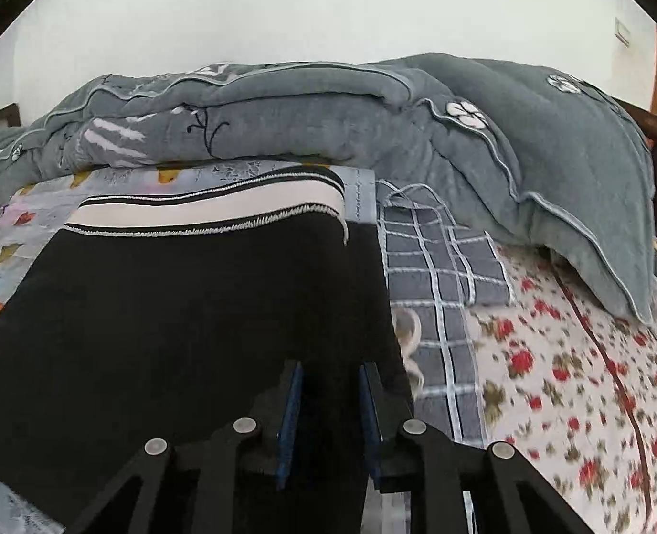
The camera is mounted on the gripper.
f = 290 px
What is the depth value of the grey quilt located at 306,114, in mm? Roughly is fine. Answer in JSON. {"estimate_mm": 352}
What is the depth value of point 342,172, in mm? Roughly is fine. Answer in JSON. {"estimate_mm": 385}
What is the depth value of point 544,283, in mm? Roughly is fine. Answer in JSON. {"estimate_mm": 282}
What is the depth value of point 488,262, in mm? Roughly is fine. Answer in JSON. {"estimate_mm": 262}
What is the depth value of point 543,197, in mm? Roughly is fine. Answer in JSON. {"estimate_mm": 266}
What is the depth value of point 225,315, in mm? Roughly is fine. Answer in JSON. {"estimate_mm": 142}
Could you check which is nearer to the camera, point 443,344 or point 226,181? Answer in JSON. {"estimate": "point 443,344"}
